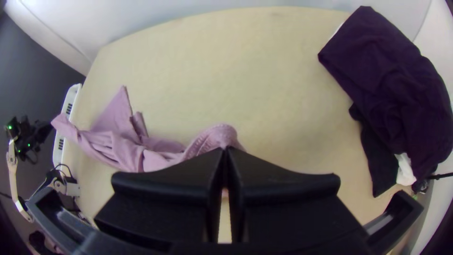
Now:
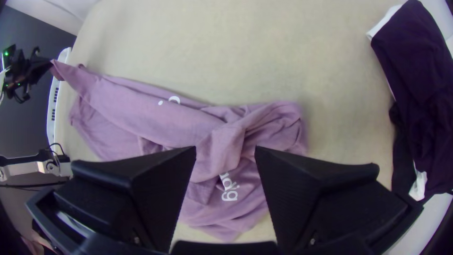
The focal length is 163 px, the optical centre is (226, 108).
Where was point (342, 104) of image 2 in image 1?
[300, 112]
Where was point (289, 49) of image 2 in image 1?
[254, 79]
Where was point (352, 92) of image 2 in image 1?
[308, 102]
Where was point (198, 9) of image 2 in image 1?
[189, 56]
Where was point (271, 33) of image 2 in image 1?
[241, 69]
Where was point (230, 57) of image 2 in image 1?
[212, 90]
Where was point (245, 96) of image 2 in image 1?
[222, 117]
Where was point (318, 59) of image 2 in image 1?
[277, 83]
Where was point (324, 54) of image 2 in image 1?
[282, 77]
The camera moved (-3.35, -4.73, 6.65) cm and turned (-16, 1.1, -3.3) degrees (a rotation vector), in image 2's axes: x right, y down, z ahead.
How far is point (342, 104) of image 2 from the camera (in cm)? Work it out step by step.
In image 1: (300, 112)
Lens distortion: too large to triangulate
Depth ≈ 16.7 cm
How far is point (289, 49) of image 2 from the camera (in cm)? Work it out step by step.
In image 1: (254, 79)
Lens distortion: too large to triangulate
Depth ≈ 19.3 cm
